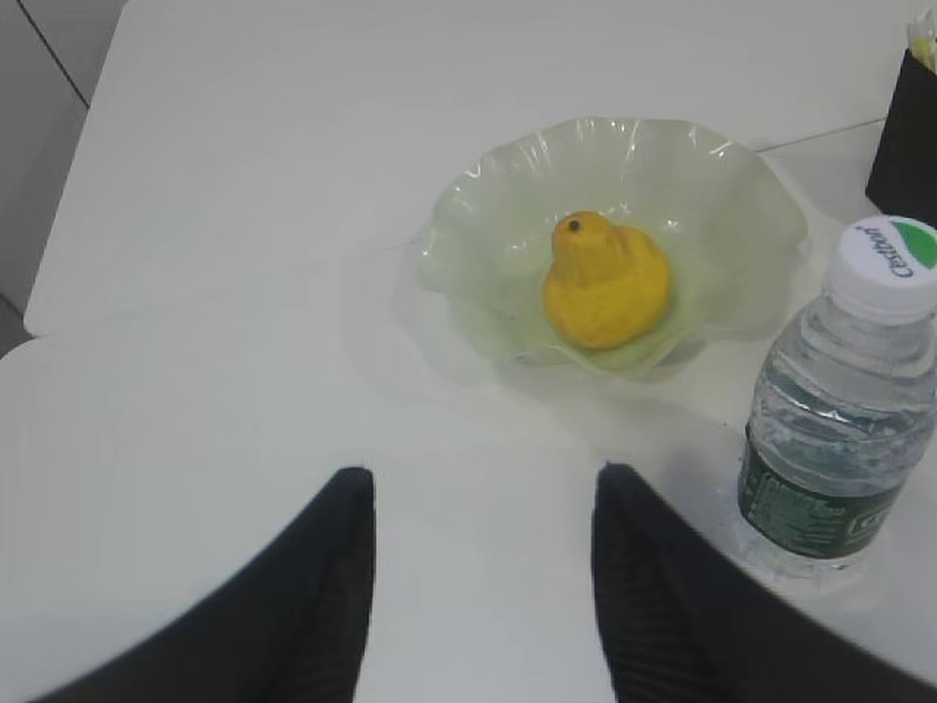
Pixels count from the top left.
If a robot wrongly reported which side of the bottle at (x=844, y=409) the yellow pear is on, what did it report, right or left?
[1] left [2] right
Answer: 2
If the image were flipped top-to-bottom, would the yellow pear lie to the right or left of the bottle at (x=844, y=409)?
[1] right [2] left
Answer: 2
Considering only the yellow pear and the bottle at (x=844, y=409), is the yellow pear in the foreground or the background?
[1] the background [2] the foreground
Answer: 1
